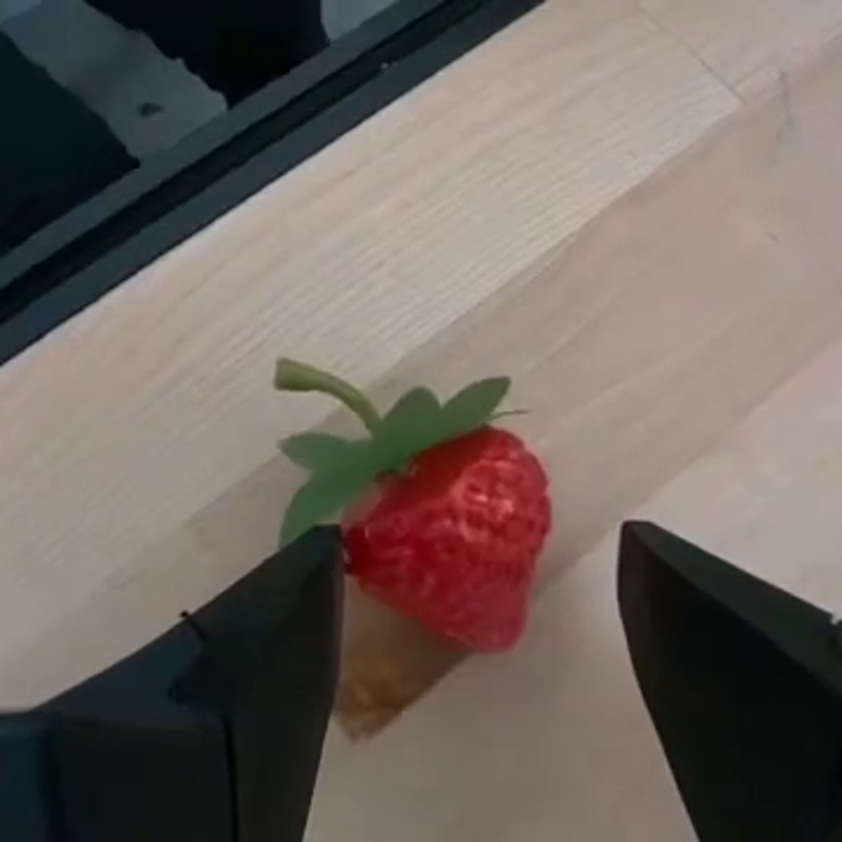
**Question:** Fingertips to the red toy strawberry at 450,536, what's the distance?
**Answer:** 0.007 m

